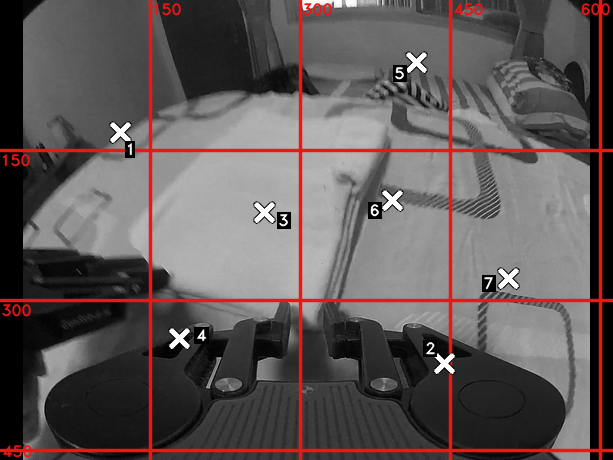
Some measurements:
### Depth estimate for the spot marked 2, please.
The spot marked 2 appears at a camera distance of 6.3 cm.

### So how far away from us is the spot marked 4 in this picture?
The scene depth at the spot marked 4 is 7.7 cm.

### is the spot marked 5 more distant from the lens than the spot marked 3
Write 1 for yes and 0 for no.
1

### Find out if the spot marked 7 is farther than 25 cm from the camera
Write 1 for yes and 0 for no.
0

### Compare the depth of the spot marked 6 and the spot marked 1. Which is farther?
When the spot marked 6 and the spot marked 1 are compared by camera distance, the farther is the spot marked 1.

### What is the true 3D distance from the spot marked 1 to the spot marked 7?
Going straight from the spot marked 1 to the spot marked 7 covers 249.7 cm.

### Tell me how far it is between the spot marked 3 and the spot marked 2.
Going straight from the spot marked 3 to the spot marked 2 covers 16.1 cm.

